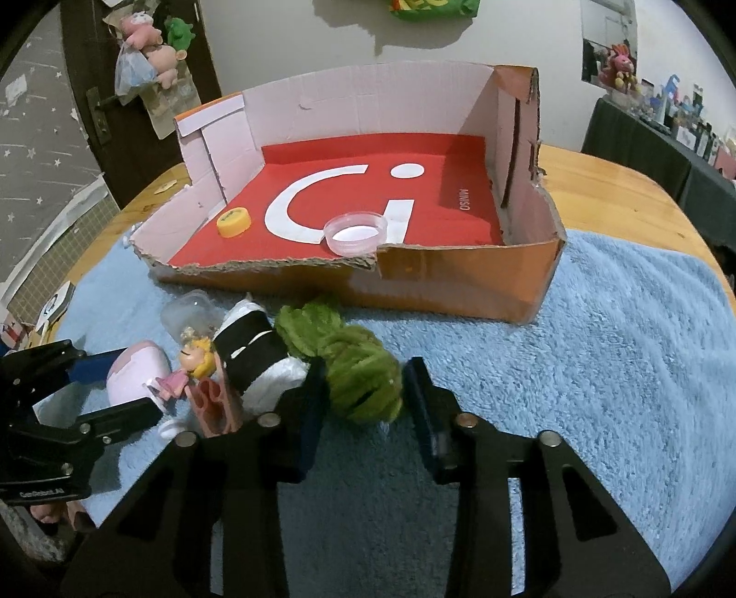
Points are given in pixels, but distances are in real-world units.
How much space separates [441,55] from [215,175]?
1.11 metres

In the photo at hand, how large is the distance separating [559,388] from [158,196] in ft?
1.87

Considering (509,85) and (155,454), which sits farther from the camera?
(509,85)

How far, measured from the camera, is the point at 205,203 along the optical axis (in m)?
0.24

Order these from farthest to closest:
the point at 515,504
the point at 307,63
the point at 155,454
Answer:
the point at 307,63 → the point at 155,454 → the point at 515,504

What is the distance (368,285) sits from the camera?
12.2 centimetres

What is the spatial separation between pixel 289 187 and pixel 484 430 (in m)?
0.26

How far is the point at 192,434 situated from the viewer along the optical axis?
0.07 metres

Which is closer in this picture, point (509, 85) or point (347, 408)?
point (347, 408)

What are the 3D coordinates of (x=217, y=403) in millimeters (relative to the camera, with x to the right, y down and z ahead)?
(-70, 52, 115)

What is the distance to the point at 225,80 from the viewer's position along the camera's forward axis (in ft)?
3.48

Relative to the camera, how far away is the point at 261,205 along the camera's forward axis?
0.811ft

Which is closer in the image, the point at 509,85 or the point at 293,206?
the point at 509,85

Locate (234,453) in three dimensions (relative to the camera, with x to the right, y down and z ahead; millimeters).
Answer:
(-35, 43, 62)

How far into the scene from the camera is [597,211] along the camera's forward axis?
19.8cm

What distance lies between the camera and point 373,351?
0.10m

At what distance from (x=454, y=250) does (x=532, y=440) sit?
0.07 m

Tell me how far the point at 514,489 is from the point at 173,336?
0.656 ft

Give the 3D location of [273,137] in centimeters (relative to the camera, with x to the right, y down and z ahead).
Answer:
(-10.9, -18.5, 28.9)

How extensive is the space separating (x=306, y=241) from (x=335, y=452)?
0.454 ft

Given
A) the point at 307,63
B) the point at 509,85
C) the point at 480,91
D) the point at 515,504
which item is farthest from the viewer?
the point at 307,63

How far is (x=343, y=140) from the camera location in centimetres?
27.6

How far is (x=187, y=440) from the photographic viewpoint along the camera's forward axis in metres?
0.06
